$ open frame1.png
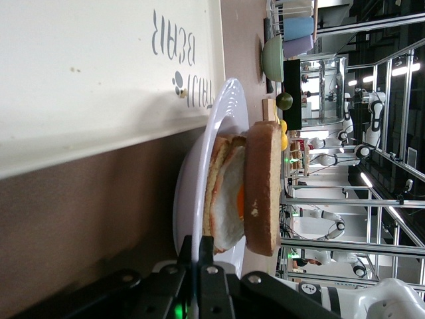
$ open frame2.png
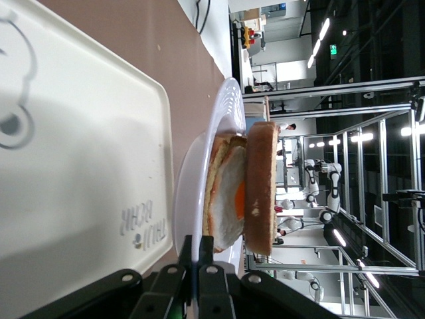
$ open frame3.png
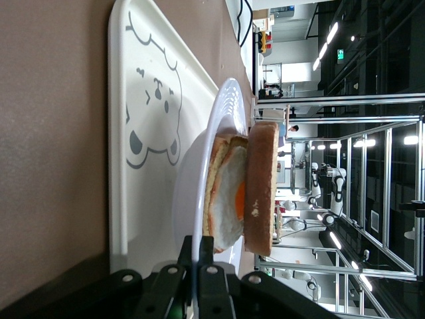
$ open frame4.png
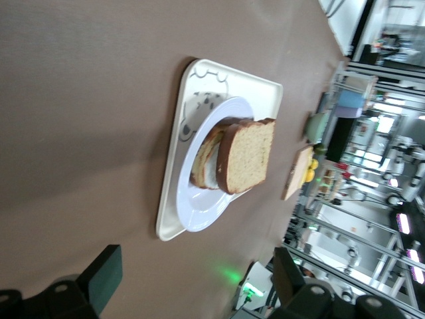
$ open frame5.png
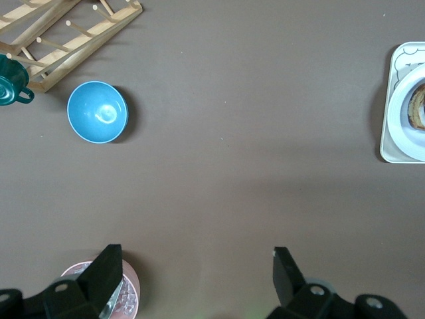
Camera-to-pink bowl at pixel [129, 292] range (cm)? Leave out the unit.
63.6
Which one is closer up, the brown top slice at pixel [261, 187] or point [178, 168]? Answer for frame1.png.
brown top slice at pixel [261, 187]
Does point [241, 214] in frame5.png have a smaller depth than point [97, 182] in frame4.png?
No.
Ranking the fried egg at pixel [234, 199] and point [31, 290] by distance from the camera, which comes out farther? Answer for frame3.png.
fried egg at pixel [234, 199]
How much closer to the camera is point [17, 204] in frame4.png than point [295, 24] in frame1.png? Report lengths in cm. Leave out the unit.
75.2
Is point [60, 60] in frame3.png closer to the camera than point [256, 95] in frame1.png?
Yes.
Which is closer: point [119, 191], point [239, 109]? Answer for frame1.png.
point [119, 191]
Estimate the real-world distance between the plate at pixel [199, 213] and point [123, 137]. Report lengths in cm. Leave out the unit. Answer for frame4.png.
19.9
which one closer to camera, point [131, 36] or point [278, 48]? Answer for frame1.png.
point [131, 36]
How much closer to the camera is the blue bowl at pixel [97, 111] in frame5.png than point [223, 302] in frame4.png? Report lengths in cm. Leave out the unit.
28.1
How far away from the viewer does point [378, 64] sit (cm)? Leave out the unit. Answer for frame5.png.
57.3
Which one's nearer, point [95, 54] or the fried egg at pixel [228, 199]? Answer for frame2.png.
fried egg at pixel [228, 199]
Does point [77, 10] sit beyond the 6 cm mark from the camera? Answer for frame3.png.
Yes.
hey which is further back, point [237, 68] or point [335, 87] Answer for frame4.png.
point [335, 87]
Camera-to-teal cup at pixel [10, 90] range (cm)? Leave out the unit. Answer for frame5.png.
46.8
